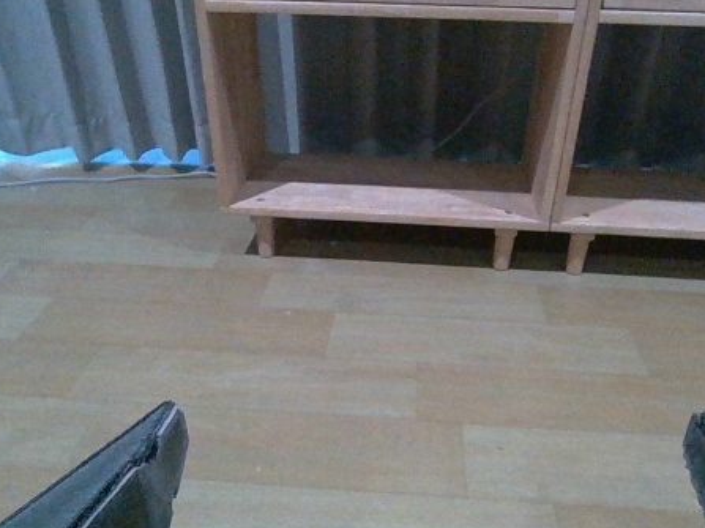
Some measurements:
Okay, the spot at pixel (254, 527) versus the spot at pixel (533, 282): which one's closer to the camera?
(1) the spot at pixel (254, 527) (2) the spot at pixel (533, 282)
(1) the spot at pixel (254, 527)

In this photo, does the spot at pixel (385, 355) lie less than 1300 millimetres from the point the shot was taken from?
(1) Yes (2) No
(1) Yes

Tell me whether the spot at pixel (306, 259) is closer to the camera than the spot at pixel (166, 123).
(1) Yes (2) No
(1) Yes

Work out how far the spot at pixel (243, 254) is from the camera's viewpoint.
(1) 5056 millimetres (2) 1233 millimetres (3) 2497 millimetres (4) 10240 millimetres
(2) 1233 millimetres

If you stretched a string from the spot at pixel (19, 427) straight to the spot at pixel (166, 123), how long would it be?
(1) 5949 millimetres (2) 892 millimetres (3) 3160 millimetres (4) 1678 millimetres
(2) 892 millimetres

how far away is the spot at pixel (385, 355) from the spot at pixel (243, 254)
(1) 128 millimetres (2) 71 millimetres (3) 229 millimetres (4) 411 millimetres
(4) 411 millimetres

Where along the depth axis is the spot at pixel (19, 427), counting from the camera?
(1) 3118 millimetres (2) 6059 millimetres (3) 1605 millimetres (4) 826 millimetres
(4) 826 millimetres

